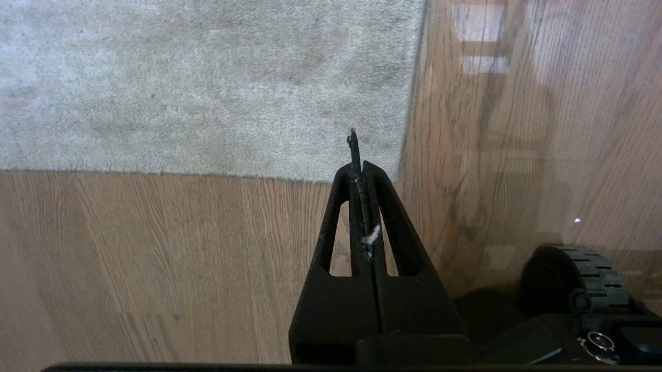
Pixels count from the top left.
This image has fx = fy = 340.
1. Estimate the distance that separates the surface at (553, 315) and the surface at (545, 22).
13.5 inches.
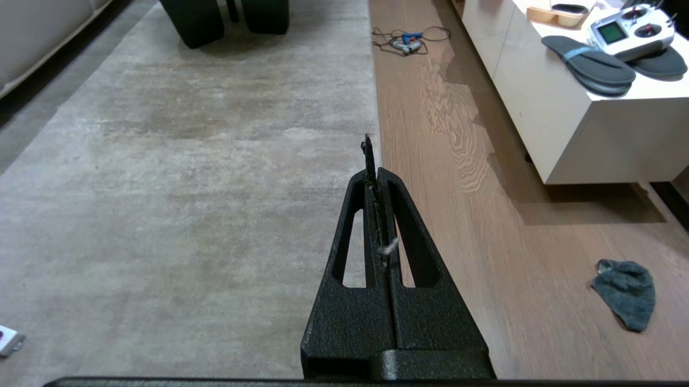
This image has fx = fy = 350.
2. Estimate the distance that separates the surface at (133, 33) and the surface at (648, 222).
100.5 inches.
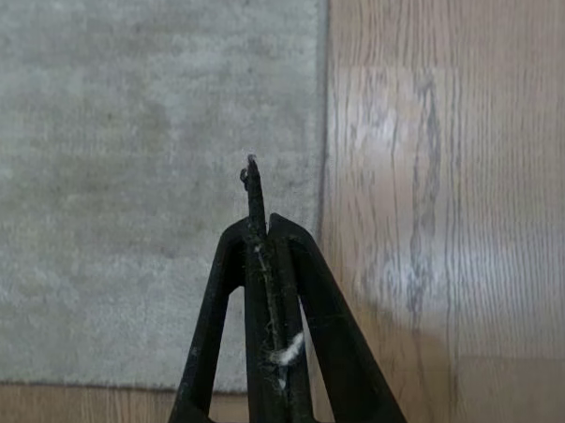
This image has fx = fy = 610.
3. Estimate the distance that separates the surface at (478, 294) and the surface at (542, 357).
3.5 inches.
